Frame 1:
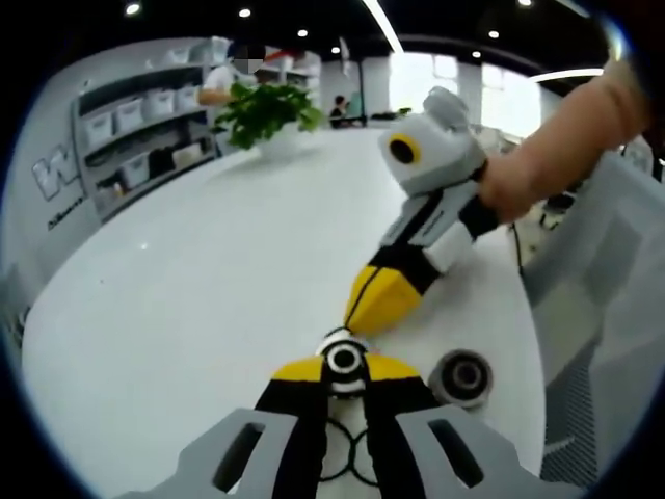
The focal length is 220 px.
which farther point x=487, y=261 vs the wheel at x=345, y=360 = point x=487, y=261
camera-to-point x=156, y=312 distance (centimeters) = 17.6
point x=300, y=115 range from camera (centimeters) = 57.4
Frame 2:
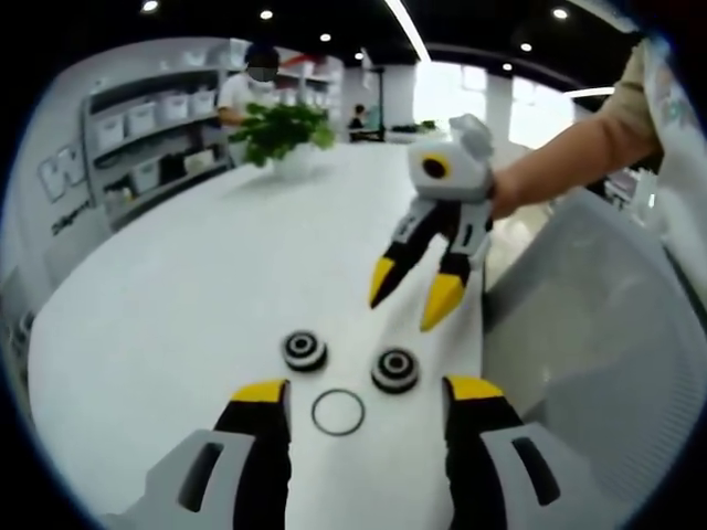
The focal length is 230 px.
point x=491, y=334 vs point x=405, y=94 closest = point x=491, y=334
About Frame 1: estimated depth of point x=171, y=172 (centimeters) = 150.5
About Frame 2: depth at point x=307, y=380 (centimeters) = 19.4
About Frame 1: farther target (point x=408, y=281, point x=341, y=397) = point x=408, y=281
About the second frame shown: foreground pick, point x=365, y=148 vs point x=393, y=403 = point x=393, y=403
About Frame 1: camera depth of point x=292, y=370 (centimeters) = 8.8
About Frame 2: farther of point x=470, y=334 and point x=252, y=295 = point x=252, y=295
